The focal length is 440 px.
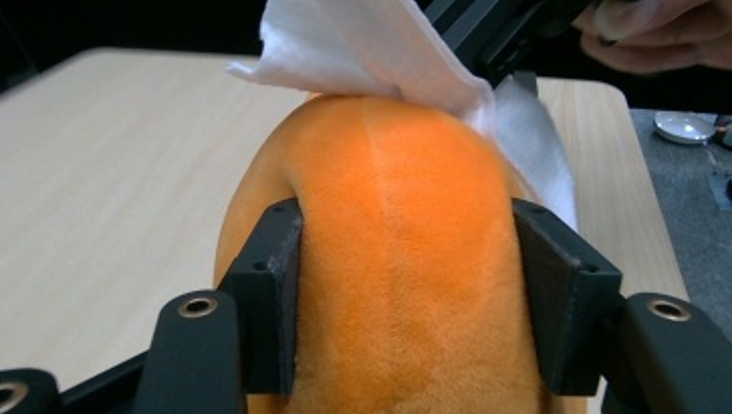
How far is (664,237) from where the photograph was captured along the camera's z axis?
0.259 meters

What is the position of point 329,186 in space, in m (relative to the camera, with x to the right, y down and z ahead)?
(-0.007, -0.004, 0.090)

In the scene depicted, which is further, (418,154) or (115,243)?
(115,243)

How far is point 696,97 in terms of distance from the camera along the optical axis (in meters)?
1.193

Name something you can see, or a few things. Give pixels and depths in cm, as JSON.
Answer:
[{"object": "white wipe", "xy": [372, 27], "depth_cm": 9.2}, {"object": "orange plush toy", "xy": [406, 261], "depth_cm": 8.1}]

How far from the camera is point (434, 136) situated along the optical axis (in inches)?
3.76

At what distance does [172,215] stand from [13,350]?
11.1cm

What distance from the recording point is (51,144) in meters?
0.372

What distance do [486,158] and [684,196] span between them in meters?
1.437

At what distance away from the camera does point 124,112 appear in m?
0.408

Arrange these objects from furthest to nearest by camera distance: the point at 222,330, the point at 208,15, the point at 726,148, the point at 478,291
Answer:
the point at 726,148 > the point at 208,15 > the point at 478,291 > the point at 222,330

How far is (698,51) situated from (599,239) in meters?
0.117

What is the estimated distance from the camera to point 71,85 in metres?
0.462

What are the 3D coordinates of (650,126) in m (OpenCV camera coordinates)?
(0.985, -0.280, 1.504)

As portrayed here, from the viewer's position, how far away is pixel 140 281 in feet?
0.830

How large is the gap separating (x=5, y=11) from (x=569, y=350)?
63.00 inches

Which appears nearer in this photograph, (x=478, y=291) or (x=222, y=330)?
(x=222, y=330)

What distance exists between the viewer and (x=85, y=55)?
1.719 ft
